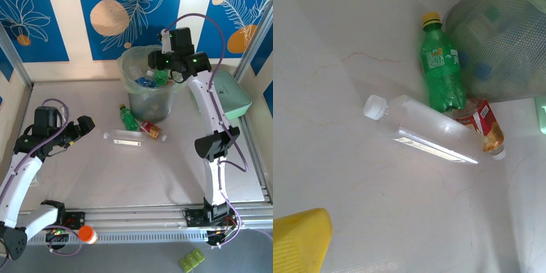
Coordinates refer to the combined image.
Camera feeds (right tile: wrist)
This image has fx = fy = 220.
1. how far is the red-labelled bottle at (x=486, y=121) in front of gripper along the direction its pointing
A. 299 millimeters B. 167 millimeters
A
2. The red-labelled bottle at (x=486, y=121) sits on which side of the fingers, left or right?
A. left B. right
B
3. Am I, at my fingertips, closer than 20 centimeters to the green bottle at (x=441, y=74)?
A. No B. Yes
A
